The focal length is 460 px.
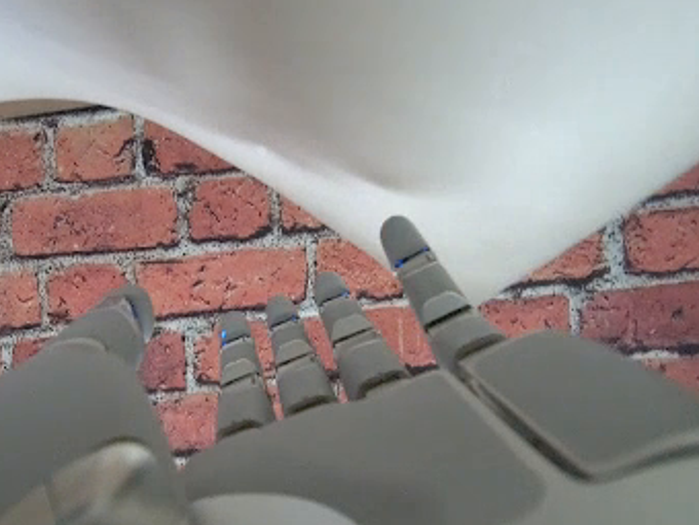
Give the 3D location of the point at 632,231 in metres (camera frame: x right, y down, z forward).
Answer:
(0.266, -0.025, 0.531)

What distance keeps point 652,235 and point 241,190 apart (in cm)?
40.6

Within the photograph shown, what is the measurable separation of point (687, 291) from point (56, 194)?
0.641m

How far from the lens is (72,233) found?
0.430m

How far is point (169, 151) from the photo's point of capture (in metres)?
0.451

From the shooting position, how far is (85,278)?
1.413 feet

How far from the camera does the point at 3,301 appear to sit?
41.4 cm

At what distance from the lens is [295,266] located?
1.548ft

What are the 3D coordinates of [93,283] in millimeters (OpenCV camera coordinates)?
(-267, 19, 432)

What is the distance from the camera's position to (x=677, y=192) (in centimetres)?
53.9

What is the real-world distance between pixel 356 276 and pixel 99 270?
0.269m

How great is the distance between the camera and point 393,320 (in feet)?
1.621

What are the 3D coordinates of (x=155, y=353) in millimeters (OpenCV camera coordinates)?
(-202, 87, 442)

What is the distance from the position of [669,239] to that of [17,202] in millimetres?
659

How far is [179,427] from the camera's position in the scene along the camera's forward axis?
1.466ft

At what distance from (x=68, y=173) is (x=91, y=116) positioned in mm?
60

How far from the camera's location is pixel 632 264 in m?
0.531
